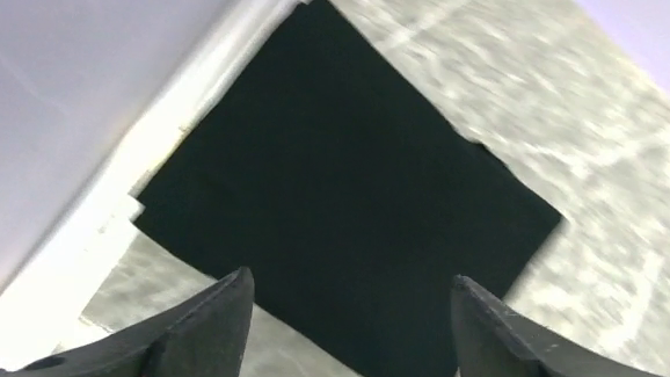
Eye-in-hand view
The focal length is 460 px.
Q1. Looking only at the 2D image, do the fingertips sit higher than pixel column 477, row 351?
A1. Yes.

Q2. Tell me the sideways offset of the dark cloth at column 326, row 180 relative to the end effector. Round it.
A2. 3 cm left.

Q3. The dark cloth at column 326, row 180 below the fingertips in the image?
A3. No.

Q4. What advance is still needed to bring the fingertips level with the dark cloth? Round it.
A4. 20 cm.

